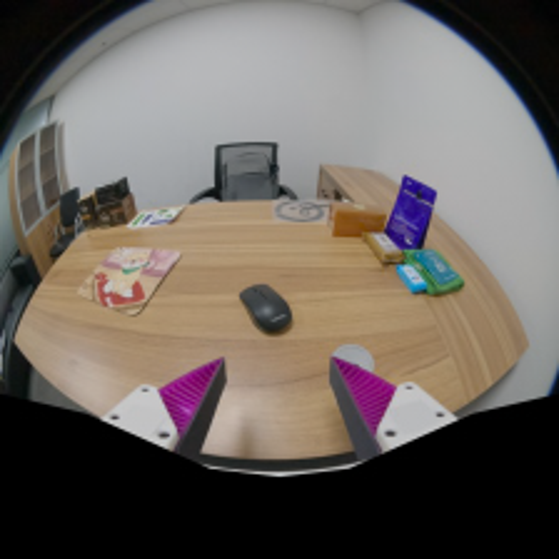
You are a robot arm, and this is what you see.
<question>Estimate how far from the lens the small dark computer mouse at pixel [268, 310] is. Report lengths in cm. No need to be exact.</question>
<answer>34 cm.</answer>
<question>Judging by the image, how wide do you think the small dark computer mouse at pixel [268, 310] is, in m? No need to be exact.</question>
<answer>0.05 m.</answer>
